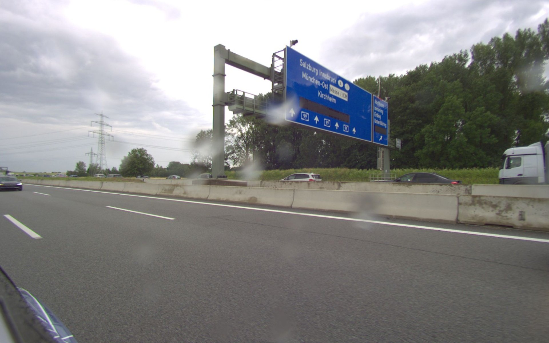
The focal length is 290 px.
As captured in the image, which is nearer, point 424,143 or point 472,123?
point 472,123

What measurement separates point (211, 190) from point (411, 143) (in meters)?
61.1

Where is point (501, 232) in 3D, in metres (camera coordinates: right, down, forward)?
(3.56, 0.93, 4.39)

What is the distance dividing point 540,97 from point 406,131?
81.3 feet

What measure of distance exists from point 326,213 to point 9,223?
10.4 meters

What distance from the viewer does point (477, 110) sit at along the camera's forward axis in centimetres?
5415

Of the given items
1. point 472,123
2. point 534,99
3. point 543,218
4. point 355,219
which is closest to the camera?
point 543,218

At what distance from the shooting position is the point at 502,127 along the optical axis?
57567mm

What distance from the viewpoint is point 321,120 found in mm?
25424

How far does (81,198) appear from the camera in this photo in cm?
1901

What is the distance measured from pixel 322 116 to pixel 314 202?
15.5 meters

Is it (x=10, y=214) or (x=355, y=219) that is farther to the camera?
(x=10, y=214)

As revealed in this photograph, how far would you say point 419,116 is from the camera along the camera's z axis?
68237mm

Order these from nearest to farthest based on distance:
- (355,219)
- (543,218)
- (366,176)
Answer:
(543,218) → (355,219) → (366,176)

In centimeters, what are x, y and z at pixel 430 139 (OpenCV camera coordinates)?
(3276, -616, 5822)

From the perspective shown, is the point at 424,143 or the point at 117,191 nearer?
the point at 117,191

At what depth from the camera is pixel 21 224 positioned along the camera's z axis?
885 cm

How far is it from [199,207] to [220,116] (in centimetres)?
764

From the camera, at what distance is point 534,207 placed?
4194 millimetres

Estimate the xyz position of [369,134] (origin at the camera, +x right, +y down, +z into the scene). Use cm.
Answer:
(1157, -412, 3326)

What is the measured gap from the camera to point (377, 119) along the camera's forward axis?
34.9 metres

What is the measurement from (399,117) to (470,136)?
1518cm

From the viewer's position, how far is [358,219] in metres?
9.12
